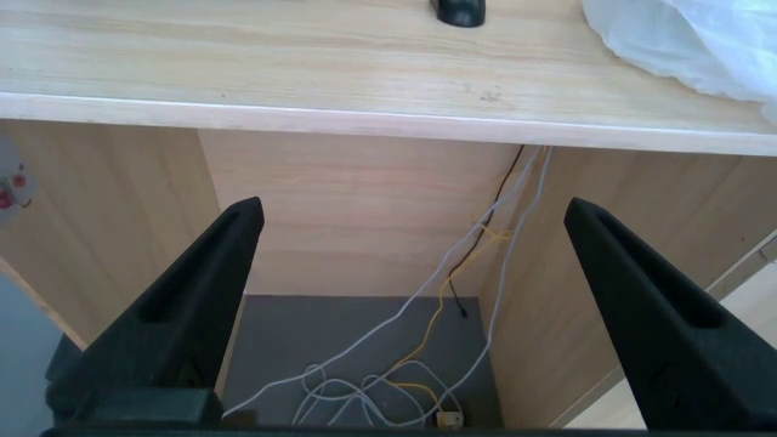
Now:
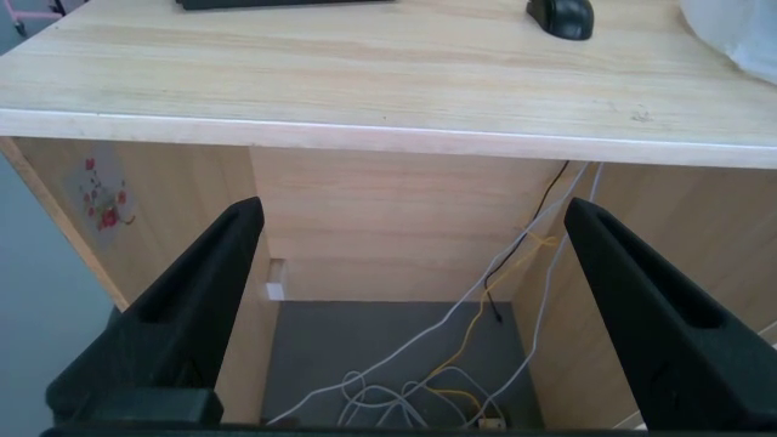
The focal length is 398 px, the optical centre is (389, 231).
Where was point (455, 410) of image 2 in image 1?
[414, 404]
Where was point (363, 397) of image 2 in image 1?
[323, 390]
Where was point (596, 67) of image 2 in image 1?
[473, 52]
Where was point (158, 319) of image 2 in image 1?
on the gripper
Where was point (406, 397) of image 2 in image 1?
[365, 390]
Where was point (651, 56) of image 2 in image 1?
[535, 42]
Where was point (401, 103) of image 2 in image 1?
[249, 84]
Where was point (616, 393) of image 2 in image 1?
[559, 384]
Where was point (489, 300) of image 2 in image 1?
[454, 295]
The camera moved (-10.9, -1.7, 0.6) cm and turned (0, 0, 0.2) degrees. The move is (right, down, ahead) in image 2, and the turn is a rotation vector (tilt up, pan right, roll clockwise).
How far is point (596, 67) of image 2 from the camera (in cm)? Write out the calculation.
Same point in image 1: (473, 52)
Lens distortion: small
Without the rotation = (473, 52) rotated by (0, 0, -0.2) degrees = (472, 52)
Shift in x = 472 − 596 = -124 px
Pixels from centre = 472 − 389 = 83 px
Depth = (focal length × move right − pixels from centre × move ahead) ÷ shift = (398 × (-10.9) − 83 × 0.6) ÷ (-124) = (-4338.2 − 49.8) ÷ (-124) = -4388 ÷ (-124) = 35.4 cm
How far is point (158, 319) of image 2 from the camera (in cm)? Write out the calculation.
Same point in image 1: it moves with the camera, so can't triangulate
Estimated depth ≈ 8.4 cm
